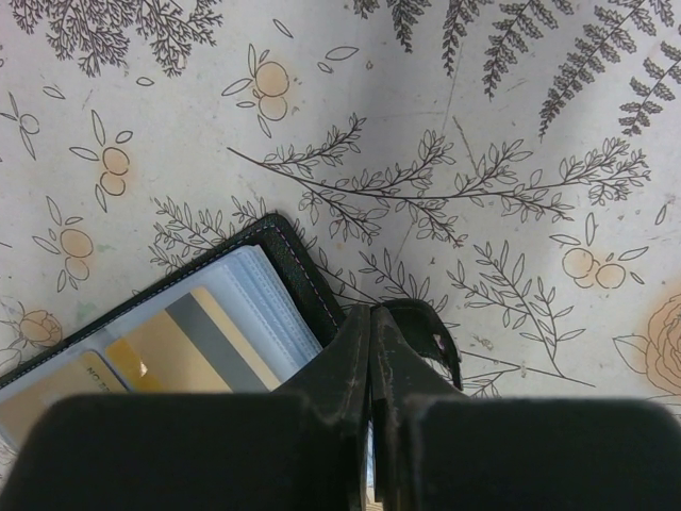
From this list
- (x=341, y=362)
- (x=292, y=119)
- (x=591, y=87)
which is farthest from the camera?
(x=292, y=119)

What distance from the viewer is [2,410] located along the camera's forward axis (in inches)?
7.50

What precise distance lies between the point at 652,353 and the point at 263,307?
12.4 centimetres

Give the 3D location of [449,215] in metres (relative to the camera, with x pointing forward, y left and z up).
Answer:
(0.137, -0.033, 0.012)

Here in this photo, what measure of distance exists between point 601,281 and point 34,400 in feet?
0.68

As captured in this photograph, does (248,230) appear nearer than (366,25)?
No

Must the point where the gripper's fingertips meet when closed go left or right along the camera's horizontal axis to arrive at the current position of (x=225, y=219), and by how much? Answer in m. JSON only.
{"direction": "left", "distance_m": 0.048}

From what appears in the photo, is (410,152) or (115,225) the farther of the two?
(115,225)

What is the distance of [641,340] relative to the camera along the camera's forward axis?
0.443 ft

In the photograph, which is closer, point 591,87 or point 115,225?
point 591,87

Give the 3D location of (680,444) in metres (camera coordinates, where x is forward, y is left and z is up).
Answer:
(0.030, -0.024, -0.013)

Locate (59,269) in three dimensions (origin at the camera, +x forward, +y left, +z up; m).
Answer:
(0.176, 0.103, -0.005)

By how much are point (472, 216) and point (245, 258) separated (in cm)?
7.2

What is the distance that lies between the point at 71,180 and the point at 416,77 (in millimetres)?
120

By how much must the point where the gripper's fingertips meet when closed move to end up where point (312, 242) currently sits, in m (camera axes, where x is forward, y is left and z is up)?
(0.001, 0.019, 0.024)

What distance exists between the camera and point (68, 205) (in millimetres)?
166

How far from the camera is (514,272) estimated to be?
0.14 metres

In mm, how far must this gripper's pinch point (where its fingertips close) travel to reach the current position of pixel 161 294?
71

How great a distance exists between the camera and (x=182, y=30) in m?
0.14

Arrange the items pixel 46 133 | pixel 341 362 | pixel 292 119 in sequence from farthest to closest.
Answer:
pixel 46 133, pixel 292 119, pixel 341 362

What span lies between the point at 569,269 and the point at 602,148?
3.6cm

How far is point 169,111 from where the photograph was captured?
14.6 cm

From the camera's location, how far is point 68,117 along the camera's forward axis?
155 millimetres

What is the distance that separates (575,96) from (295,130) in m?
0.08

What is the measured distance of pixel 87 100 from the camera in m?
0.15

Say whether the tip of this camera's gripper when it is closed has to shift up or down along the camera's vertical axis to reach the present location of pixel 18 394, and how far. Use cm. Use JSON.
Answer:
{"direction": "down", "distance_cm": 3.4}

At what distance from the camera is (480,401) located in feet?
0.11
